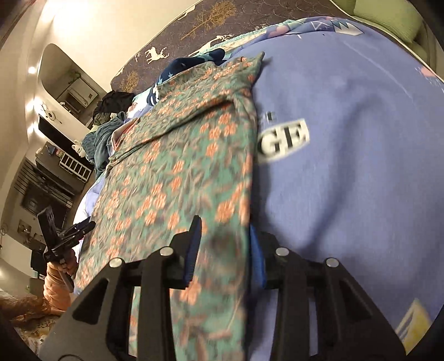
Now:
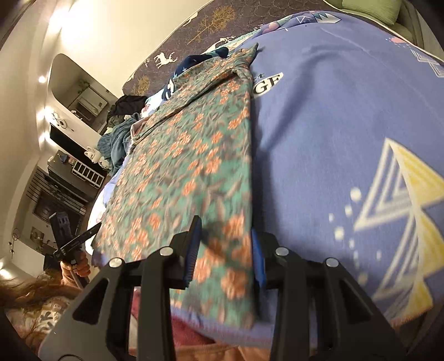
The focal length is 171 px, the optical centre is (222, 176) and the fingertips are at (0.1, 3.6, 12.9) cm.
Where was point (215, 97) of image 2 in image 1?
[201, 137]
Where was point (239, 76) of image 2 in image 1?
[237, 110]
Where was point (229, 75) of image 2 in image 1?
[222, 102]
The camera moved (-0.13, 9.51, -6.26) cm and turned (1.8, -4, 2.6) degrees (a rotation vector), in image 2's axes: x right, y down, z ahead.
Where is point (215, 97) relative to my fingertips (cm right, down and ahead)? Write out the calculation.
In image 1: (201, 137)
Lens distortion: too large to triangulate
Depth ≈ 26.5 cm
Right of the camera ≈ -1.2 cm
Down from the camera ≈ -13.2 cm
From the fingertips = (right, down, depth) − fingertips = (-1.2, -13.2, 26.5) − (0.1, 3.6, 12.9) = (-1.3, -16.8, 13.6) cm
If I closed now, would that point be between the fingertips? no
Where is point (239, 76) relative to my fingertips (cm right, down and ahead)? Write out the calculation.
In image 1: (237, 110)
Lens distortion: too large to triangulate
Depth ≈ 24.3 cm
Right of the camera ≈ 2.7 cm
Down from the camera ≈ -16.2 cm
From the fingertips = (right, down, depth) − fingertips = (2.7, -16.2, 24.3) − (0.1, 3.6, 12.9) = (2.6, -19.8, 11.4) cm
If I closed now, would that point be between the fingertips? no
